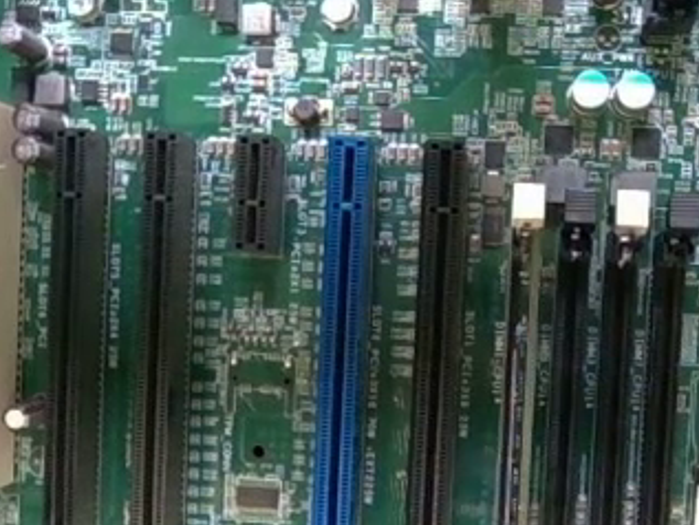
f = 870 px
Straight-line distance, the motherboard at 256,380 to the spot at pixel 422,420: four centimetres.
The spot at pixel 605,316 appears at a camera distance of eighteen centimetres.
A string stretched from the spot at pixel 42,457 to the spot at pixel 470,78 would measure thirteen centimetres.
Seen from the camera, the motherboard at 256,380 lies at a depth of twenty centimetres.
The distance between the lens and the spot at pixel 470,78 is nineteen centimetres.
